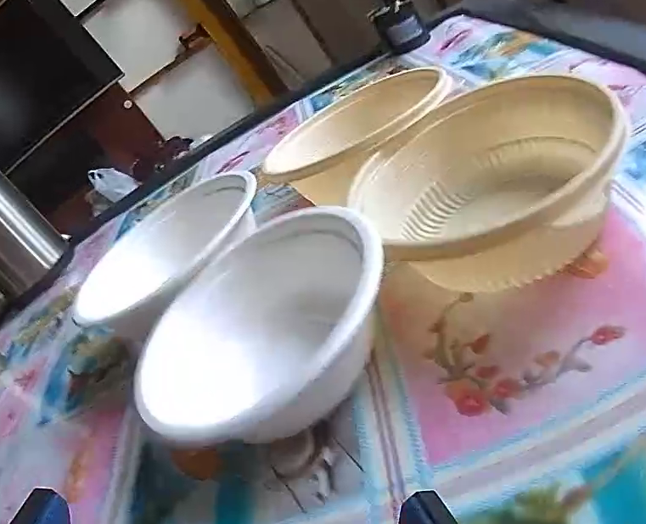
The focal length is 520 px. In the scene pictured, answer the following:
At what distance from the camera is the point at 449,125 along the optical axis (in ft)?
0.928

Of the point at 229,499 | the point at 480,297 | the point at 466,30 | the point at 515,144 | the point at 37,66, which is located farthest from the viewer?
the point at 37,66

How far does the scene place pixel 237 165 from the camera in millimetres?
568

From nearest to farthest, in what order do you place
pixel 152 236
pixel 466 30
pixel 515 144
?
1. pixel 515 144
2. pixel 152 236
3. pixel 466 30

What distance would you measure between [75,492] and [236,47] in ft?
7.483

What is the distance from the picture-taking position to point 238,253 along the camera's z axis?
27.2 centimetres

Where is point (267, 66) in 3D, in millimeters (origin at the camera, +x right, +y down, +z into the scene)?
(-220, -905, 2282)

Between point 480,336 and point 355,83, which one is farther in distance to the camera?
point 355,83

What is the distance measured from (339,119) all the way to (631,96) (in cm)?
22.0

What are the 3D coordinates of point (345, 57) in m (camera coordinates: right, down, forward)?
(0.127, -0.931, 2.249)

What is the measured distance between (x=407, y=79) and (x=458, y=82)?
3.31 inches

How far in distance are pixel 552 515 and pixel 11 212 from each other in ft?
2.354

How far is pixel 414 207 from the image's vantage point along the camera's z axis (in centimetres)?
28.1

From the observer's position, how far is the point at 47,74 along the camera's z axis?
2.097 meters

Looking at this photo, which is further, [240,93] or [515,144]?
[240,93]

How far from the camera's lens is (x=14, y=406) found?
40.4 cm

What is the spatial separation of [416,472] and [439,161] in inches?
6.90

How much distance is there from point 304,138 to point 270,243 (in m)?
0.154

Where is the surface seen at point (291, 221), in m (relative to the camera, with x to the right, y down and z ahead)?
(-0.015, -0.020, 0.260)

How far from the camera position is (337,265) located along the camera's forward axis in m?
0.242

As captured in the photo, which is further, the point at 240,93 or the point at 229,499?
the point at 240,93

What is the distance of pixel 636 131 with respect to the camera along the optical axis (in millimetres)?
255

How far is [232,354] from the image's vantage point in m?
0.254
